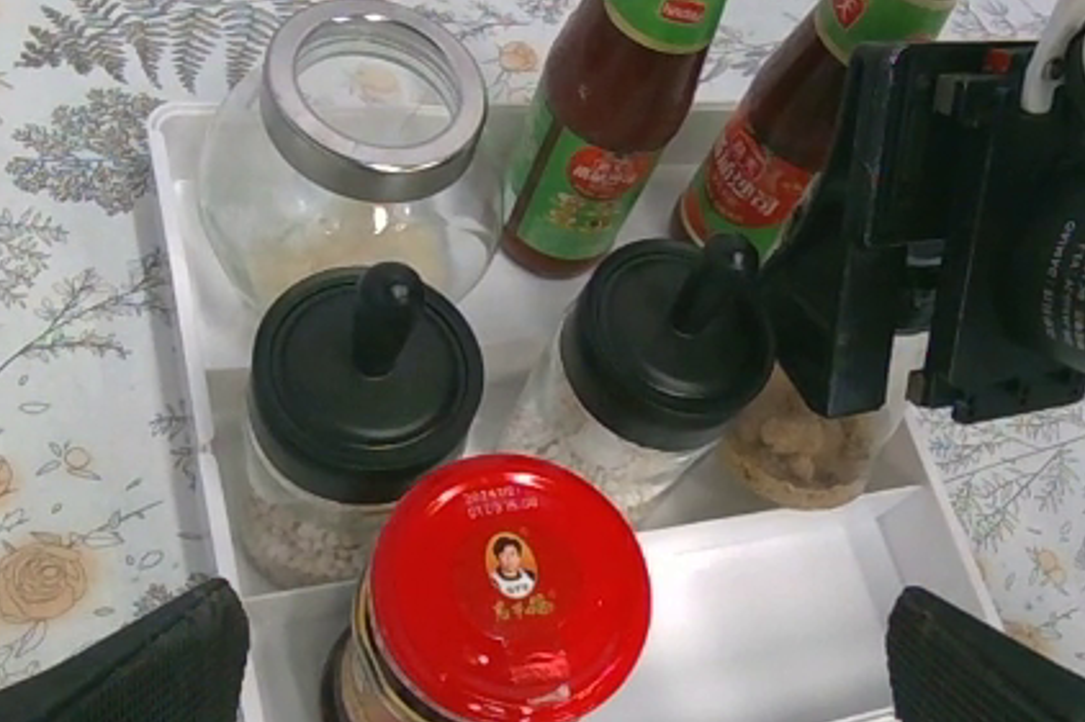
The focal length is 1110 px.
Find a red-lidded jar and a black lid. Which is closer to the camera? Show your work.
Red-lidded jar: pixel (494, 641), depth ≈ 24.3 cm
Black lid: pixel (366, 366), depth ≈ 28.4 cm
Depths: 24.3 < 28.4
Answer: red-lidded jar
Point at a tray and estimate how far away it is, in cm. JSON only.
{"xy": [775, 581], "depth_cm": 43.2}
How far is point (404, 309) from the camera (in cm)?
26.5
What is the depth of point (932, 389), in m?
0.296
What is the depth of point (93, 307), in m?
0.395
